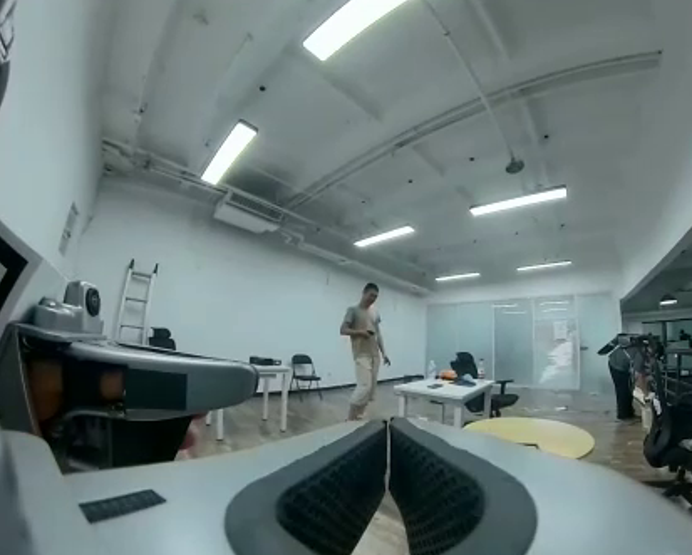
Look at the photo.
The estimated depth of the surface at (537, 409) from the camera is 3.21 m.
distance from the surface at (168, 294) to the surface at (461, 369) is roughly 4.42 m
The surface at (284, 250) lies at roughly 5.06 m from the camera.
